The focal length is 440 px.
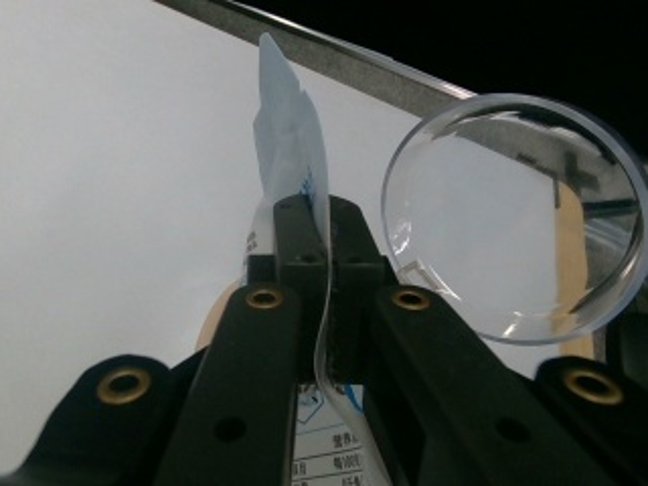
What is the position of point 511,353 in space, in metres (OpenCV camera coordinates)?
(0.127, 0.076, 0.314)

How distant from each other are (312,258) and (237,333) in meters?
0.028

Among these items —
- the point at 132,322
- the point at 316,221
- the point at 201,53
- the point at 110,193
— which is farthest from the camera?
the point at 201,53

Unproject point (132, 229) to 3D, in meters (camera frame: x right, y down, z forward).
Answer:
(-0.118, -0.008, 0.259)

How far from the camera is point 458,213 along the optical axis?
35.3cm

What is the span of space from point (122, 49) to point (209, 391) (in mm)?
353

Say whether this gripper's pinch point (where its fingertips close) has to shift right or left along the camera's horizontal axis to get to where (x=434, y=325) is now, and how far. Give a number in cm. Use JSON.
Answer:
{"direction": "right", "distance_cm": 1.8}

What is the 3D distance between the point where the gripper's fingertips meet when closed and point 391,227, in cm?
6.4

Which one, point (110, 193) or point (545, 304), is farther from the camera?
point (545, 304)

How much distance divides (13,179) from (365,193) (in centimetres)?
23.6

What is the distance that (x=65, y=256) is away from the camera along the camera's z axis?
0.238 metres

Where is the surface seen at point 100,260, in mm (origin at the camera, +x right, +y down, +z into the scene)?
(-131, 10, 244)

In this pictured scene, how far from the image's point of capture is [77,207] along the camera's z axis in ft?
0.836

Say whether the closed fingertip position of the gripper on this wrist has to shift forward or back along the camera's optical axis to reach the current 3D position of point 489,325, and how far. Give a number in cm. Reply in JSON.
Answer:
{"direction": "forward", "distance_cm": 4.6}

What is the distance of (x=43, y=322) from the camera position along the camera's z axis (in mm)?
218

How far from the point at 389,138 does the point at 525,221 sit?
0.130 meters

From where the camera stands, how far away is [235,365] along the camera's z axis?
62mm

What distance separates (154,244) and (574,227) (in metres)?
0.344

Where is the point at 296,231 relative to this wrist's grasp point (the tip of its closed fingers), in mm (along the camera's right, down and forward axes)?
(-6, -9, -11)

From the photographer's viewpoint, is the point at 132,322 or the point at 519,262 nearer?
the point at 132,322

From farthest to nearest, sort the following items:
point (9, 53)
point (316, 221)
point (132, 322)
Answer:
1. point (9, 53)
2. point (132, 322)
3. point (316, 221)

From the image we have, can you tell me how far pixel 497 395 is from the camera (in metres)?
0.059

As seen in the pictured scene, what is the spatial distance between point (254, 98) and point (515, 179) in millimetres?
234

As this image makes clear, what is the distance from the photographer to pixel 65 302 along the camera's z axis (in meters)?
0.226

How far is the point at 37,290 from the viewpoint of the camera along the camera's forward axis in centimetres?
22.4

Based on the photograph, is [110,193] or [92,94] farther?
[92,94]

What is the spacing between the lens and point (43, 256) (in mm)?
234
